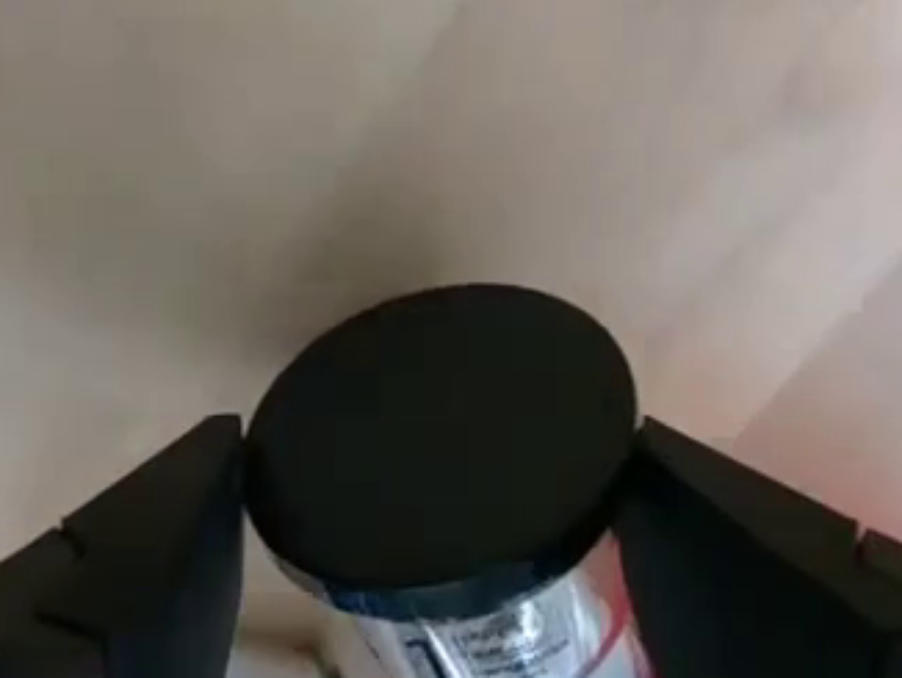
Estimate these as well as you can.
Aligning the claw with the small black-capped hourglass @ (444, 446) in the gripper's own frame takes 0.1 cm right and 0.5 cm up.
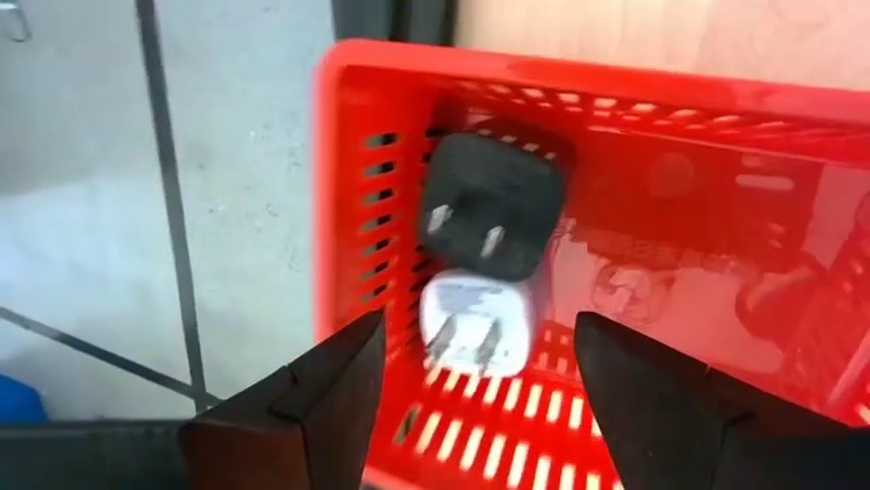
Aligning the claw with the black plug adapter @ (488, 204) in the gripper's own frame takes 0.1 cm right and 3.1 cm up.
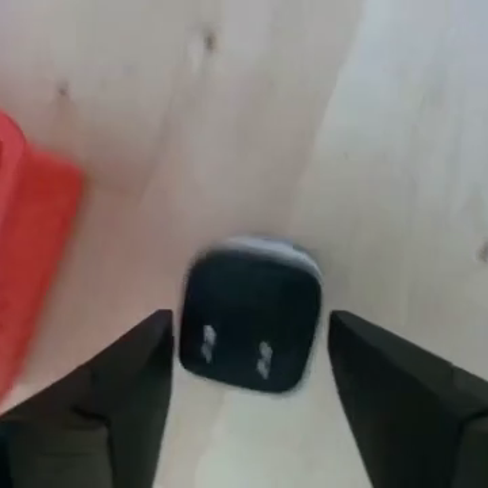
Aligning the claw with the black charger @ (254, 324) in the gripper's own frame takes 0.0 cm right and 0.4 cm up.
